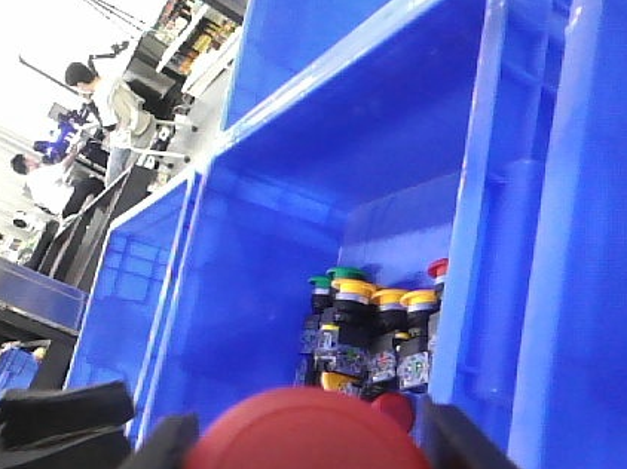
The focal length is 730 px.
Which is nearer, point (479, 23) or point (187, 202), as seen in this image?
point (479, 23)

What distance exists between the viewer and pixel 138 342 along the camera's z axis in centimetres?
109.4

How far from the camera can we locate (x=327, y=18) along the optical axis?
79.3 cm

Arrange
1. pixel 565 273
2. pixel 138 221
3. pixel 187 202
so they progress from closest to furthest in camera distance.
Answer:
pixel 565 273 < pixel 187 202 < pixel 138 221

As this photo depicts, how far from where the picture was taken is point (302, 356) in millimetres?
717

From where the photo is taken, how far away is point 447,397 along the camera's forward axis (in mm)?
292

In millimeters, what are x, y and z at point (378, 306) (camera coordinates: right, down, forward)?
(54, 61, 614)

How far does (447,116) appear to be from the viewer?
0.52 m

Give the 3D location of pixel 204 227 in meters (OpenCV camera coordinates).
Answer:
(-0.104, -0.006, 0.696)

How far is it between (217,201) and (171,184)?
148mm

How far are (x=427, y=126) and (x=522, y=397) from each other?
1.045 feet

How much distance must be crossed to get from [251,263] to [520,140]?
0.42 m

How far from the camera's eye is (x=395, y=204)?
0.69 metres

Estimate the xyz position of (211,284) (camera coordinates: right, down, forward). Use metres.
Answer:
(-0.097, 0.047, 0.691)

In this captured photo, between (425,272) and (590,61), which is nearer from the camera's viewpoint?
(590,61)

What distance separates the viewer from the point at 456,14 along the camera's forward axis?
1.336ft

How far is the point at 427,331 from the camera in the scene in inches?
21.78

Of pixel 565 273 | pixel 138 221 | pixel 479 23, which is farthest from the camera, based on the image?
pixel 138 221

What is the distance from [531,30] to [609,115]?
85mm

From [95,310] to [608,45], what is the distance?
919 millimetres

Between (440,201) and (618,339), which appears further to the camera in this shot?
(440,201)

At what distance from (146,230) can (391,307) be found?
0.54m

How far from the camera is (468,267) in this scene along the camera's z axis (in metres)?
0.31
